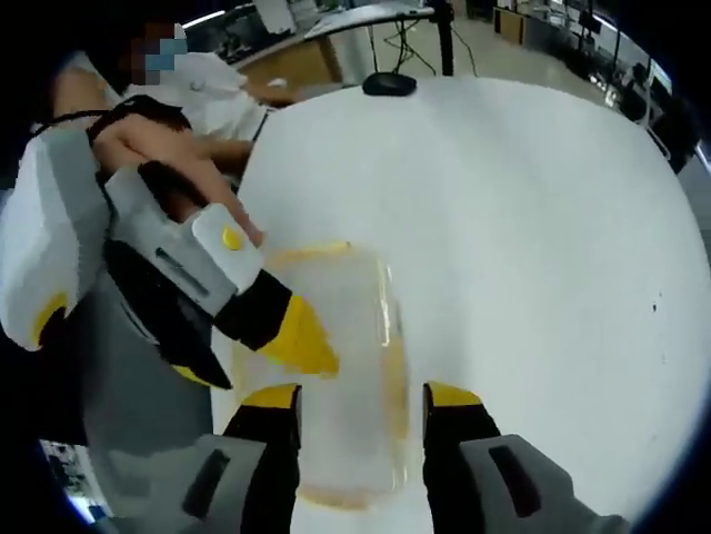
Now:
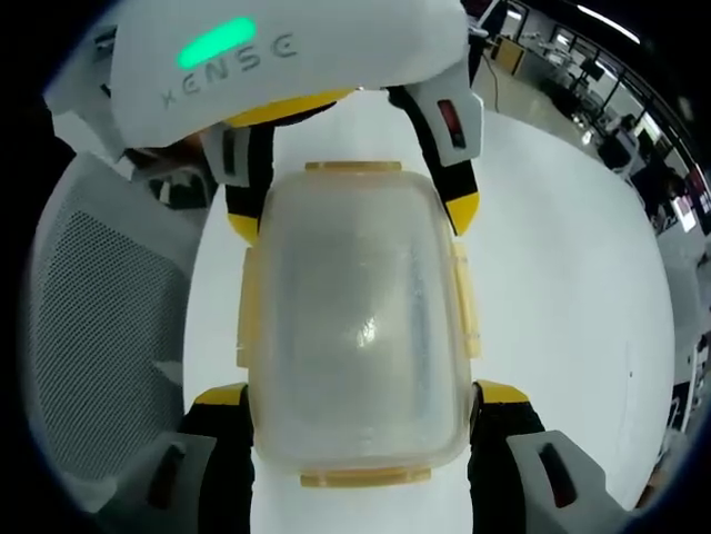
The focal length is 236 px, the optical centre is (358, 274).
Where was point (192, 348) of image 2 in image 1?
hidden
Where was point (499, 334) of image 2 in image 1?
[454, 243]
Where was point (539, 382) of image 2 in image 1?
[513, 292]
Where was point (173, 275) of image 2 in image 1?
hidden
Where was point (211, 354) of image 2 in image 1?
hidden
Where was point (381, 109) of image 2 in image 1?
[357, 100]
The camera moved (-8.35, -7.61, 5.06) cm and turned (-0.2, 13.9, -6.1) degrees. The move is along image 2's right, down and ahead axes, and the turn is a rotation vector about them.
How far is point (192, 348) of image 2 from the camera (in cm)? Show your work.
Match in image 1: hidden, so can't triangulate
Estimated depth: about 16.4 cm
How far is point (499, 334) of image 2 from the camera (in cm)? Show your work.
Match in image 1: (454, 243)
Lens distortion: too large to triangulate
Estimated depth: about 17.8 cm
